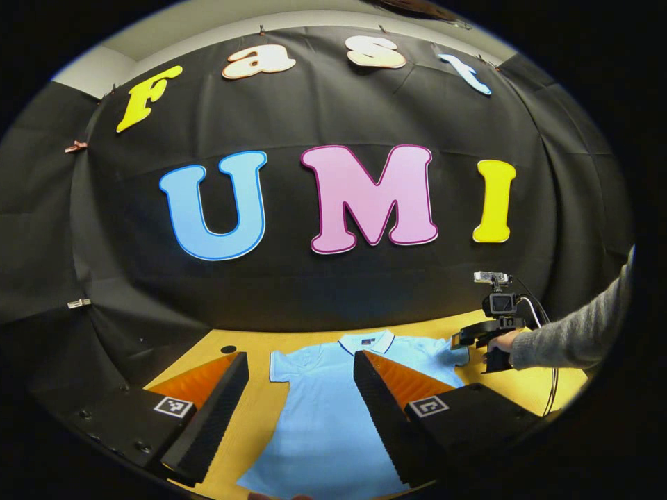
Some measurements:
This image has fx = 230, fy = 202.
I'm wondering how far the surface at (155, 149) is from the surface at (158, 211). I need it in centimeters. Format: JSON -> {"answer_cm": 23.4}
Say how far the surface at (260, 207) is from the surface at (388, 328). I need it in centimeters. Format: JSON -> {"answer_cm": 55.5}
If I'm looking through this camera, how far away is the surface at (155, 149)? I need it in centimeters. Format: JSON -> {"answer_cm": 45.6}
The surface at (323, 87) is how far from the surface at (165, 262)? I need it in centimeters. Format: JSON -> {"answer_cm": 75.8}
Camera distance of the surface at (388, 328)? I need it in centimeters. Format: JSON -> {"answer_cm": 65.1}
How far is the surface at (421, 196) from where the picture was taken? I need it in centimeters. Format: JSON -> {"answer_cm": 54.5}
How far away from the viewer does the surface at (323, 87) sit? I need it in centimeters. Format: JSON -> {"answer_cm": 46.6}
